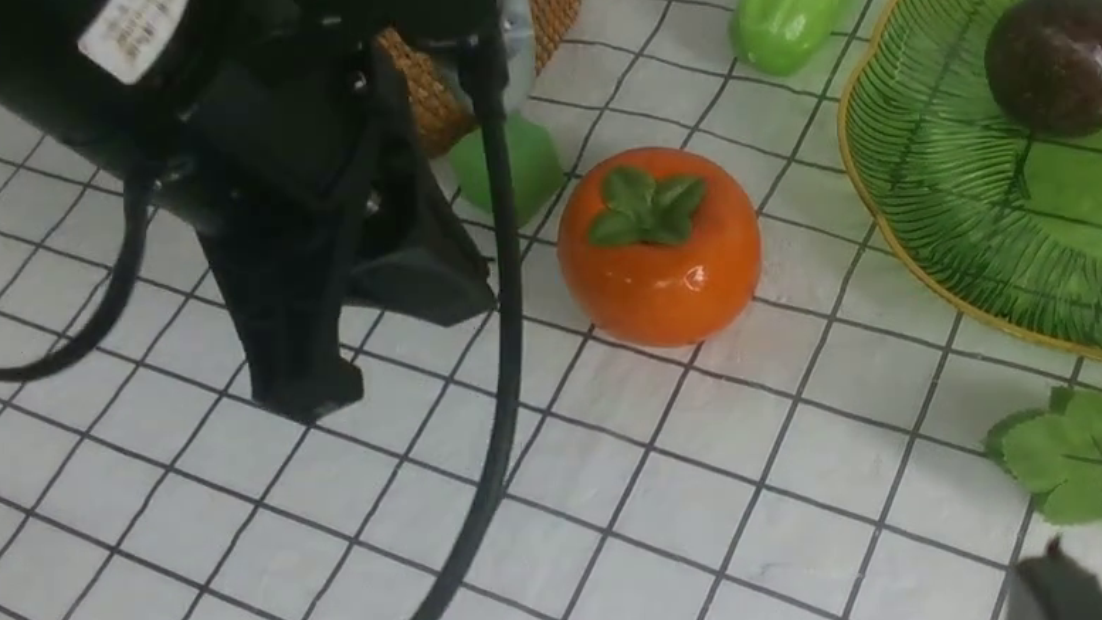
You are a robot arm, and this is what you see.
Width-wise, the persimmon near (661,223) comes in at 8.0 cm.
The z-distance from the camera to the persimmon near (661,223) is 49.9 cm.
